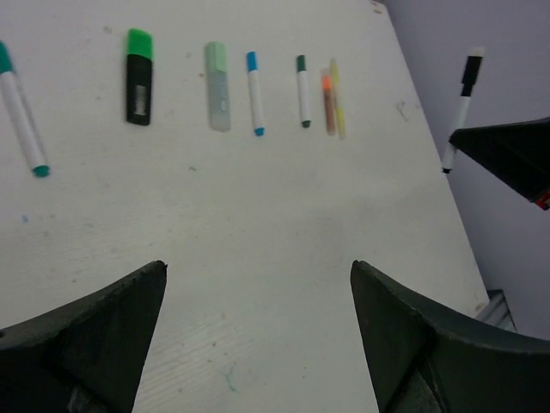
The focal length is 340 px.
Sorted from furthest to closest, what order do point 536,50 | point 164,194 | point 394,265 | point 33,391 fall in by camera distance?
1. point 536,50
2. point 394,265
3. point 164,194
4. point 33,391

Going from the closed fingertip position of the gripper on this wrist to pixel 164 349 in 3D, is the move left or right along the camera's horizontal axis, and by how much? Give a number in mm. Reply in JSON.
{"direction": "left", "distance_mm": 101}

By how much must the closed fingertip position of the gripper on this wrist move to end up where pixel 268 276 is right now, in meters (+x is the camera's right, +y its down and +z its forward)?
(-0.006, 0.056, 0.252)

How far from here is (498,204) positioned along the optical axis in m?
0.714

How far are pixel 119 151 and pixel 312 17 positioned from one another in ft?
1.396

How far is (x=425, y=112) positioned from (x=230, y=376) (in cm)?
71.9

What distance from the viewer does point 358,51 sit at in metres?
0.639

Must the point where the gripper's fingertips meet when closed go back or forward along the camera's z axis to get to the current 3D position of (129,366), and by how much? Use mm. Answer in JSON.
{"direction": "back", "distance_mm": 39}

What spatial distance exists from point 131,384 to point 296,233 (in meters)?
0.338

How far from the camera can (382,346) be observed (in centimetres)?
10.6

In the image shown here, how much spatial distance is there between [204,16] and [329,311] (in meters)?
0.422

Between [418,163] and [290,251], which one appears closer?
[290,251]

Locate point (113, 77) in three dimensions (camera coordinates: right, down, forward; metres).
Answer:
(-0.173, -0.138, 0.346)

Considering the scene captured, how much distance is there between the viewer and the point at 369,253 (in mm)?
517

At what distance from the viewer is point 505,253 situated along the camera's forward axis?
2.367 feet

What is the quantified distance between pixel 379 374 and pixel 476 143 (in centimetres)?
26.1

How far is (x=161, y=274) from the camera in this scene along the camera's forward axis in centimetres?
14.3

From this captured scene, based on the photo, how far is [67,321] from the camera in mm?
82

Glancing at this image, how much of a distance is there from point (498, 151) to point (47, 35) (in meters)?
0.430

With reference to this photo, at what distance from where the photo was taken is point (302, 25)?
21.77 inches

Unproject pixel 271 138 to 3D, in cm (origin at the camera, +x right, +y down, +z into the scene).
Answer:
(-1.1, -9.5, 45.5)

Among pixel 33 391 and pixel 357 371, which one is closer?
pixel 33 391

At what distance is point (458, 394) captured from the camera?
0.209 ft

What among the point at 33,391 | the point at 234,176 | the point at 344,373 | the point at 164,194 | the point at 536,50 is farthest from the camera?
the point at 536,50

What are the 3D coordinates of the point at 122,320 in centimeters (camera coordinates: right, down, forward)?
(-5.0, 3.5, 10.5)

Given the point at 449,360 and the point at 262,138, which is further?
the point at 262,138

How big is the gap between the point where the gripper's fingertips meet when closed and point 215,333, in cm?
23.1
